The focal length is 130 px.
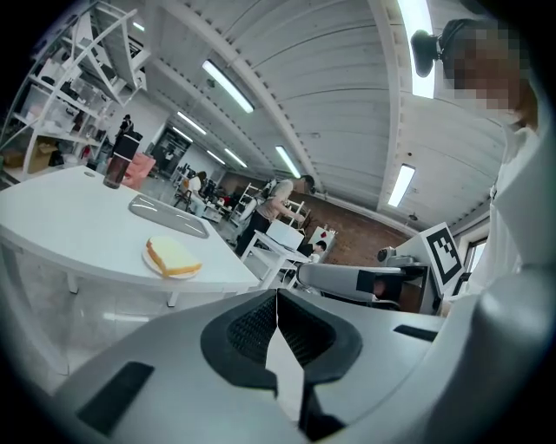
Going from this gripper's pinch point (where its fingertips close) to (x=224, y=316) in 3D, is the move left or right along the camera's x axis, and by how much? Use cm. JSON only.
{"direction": "left", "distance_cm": 4.0}

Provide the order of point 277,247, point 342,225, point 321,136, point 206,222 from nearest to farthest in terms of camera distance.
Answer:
point 206,222, point 277,247, point 321,136, point 342,225

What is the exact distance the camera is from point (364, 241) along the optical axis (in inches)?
128.25

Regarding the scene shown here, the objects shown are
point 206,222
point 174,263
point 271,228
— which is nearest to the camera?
point 174,263

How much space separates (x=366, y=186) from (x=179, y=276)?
3.768m

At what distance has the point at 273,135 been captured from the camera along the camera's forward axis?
3.083 metres

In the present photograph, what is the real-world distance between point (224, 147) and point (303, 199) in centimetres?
389.2

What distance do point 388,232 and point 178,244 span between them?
4.243 meters

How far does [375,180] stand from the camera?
251.7 cm

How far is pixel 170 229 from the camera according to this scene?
42.4 cm

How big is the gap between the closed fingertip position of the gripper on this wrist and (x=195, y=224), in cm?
70.5

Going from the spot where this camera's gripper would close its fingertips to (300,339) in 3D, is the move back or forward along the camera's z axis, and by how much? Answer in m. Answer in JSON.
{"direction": "back", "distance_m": 0.040}

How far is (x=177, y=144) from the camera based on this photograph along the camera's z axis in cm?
453.5

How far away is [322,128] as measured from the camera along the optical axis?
2.094 m

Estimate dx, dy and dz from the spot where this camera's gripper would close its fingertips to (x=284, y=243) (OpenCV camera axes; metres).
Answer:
(0.075, 0.212, 1.529)

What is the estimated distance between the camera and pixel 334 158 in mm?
2695

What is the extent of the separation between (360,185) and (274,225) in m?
2.720

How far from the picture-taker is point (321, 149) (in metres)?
2.683

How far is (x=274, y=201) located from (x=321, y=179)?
2.911 meters

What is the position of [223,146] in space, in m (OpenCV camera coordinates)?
(-2.265, -3.202, 4.816)

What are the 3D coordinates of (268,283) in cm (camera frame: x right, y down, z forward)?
(-10.3, 69.7, 141.7)

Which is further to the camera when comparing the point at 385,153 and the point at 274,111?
the point at 274,111

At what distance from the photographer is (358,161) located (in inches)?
92.56

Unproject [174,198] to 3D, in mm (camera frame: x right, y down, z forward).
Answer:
(-3406, -798, 3626)

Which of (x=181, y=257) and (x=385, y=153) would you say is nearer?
(x=181, y=257)

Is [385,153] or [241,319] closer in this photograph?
[241,319]

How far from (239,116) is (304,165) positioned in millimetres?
2214
